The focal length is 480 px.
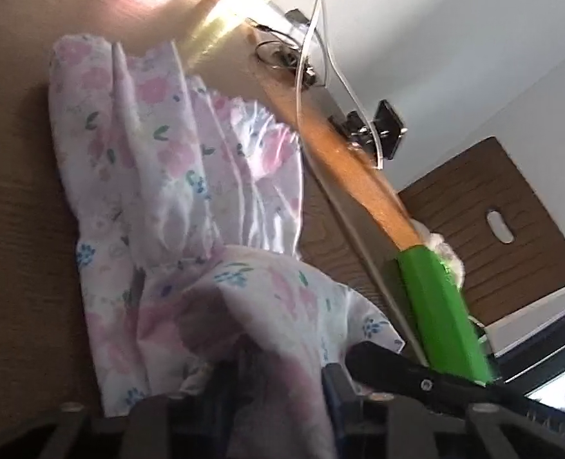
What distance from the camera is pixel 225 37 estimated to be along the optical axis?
0.51 m

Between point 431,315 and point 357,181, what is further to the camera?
point 357,181

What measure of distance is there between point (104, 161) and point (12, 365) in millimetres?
83

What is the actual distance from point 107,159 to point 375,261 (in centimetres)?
29.0

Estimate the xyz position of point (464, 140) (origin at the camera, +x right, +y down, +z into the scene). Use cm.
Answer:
(52.5, -26.4, 129.1)

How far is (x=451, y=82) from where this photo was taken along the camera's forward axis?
1099 mm

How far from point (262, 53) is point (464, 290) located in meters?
0.59

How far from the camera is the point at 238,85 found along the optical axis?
1.428ft

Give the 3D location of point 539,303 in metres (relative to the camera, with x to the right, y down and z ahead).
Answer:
(0.485, 0.133, 0.796)

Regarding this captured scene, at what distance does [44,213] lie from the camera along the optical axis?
168mm

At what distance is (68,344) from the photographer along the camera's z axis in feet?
0.47

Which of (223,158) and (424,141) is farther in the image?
(424,141)

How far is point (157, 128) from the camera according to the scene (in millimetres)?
174

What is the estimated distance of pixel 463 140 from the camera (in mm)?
1291

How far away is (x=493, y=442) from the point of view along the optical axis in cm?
7.3

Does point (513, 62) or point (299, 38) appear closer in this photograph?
point (299, 38)

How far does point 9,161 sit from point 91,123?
0.04m
